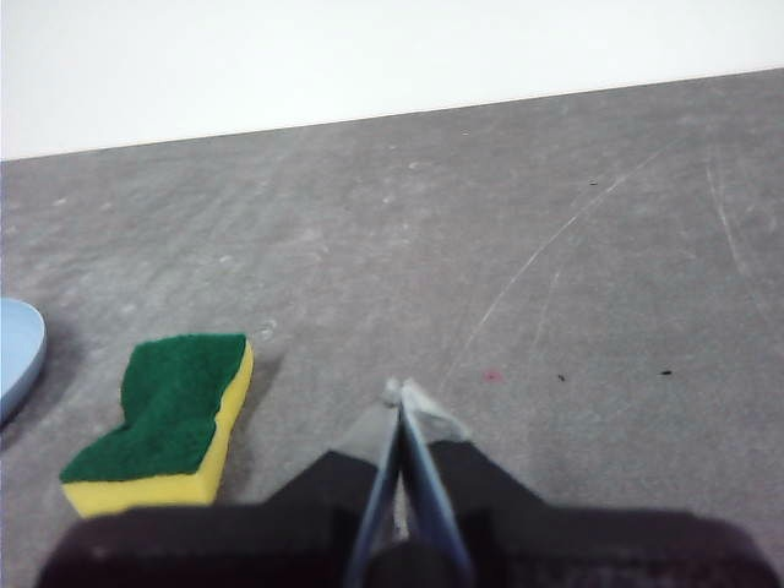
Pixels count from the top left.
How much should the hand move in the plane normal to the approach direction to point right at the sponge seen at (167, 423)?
11.4 cm left, 8.4 cm down
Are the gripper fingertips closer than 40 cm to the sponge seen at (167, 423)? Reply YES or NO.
YES
